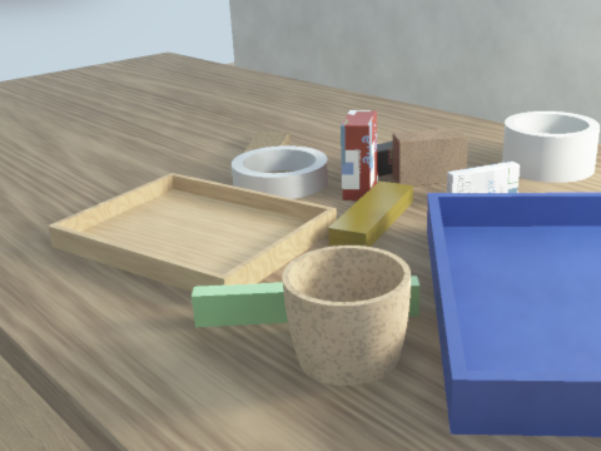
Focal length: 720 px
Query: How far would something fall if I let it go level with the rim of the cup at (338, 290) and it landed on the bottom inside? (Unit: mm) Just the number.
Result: 54
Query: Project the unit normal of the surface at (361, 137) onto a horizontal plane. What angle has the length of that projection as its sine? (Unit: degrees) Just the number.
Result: 90
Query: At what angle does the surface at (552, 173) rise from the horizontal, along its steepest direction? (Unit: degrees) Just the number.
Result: 90
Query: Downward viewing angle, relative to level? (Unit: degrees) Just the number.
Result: 24
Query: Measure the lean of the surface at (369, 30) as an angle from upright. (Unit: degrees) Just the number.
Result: 0
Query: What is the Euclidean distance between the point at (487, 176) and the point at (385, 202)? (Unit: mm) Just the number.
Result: 106
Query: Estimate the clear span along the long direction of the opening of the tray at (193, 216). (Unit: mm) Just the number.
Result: 188
